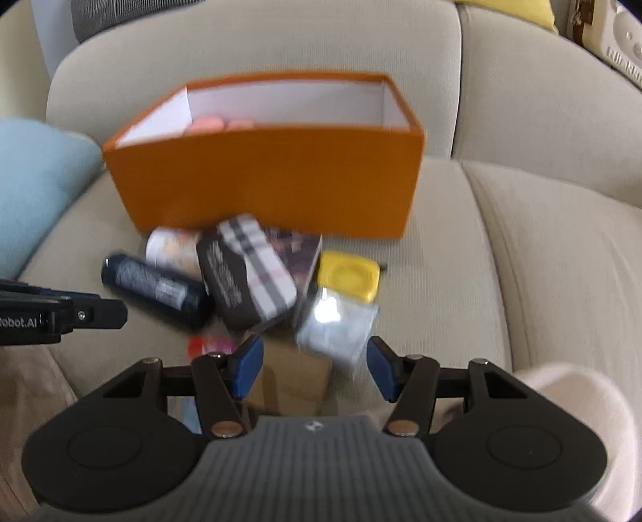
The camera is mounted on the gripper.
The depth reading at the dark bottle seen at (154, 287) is 238 mm.
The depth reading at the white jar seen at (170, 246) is 262 mm.
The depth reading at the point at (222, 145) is 209 mm.
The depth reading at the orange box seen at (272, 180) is 232 mm.
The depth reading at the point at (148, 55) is 350 mm.
